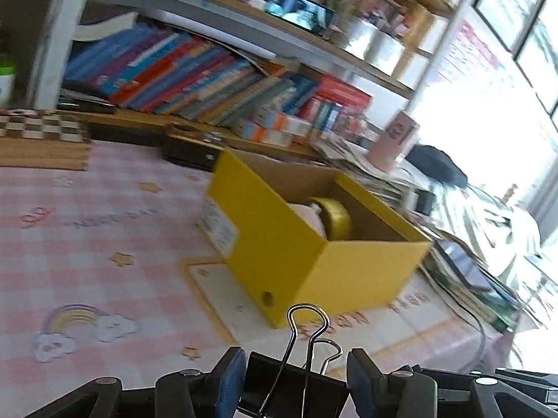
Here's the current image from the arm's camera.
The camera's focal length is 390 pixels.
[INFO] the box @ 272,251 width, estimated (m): 0.297
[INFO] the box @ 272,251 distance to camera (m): 0.419
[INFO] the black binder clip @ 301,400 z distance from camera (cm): 13.8
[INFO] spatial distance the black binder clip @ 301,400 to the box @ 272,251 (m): 0.290
